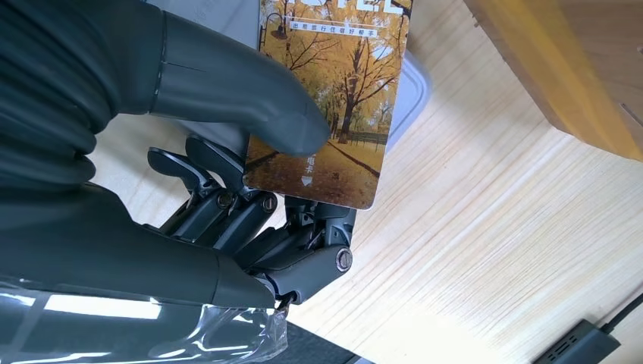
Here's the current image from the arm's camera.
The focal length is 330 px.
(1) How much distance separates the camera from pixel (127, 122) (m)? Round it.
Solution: Looks like 0.20 m.
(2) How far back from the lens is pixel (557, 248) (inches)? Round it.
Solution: The depth is 11 in.
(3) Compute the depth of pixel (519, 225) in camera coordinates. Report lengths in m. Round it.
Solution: That's 0.26 m.
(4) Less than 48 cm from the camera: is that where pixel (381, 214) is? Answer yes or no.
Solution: Yes.
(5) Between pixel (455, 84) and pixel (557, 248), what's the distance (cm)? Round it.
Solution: Somewhere around 17 cm.
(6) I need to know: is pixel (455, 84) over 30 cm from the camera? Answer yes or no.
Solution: No.
